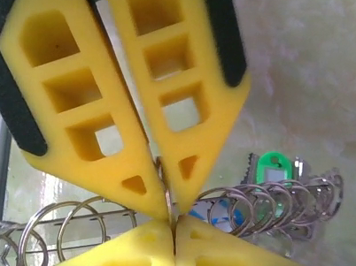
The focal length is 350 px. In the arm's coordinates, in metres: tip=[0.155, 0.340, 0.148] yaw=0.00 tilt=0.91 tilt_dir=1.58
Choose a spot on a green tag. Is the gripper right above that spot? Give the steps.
Green tag: pixel (271, 166)
Where the gripper would land: (176, 260)
Offset right in the picture: about 0.063 m
Offset up in the picture: about 0.054 m
Picture right, in the arm's axes = (cos(yaw), sin(yaw)) = (cos(0.00), sin(0.00)) = (1.000, 0.000)
Picture up, in the arm's axes = (-sin(yaw), cos(yaw)) = (0.000, 1.000)
Move = offset right * picture right + offset up * picture up = 0.063 * (1.000, 0.000) + 0.054 * (0.000, 1.000) = (0.063, 0.054) m
Target = tip + move = (0.155, 0.340) + (0.063, 0.054) = (0.218, 0.394) m
Length of the move = sqrt(0.063^2 + 0.054^2) = 0.083 m
Lined up (within 0.02 m)? 0.083 >= 0.02, so no
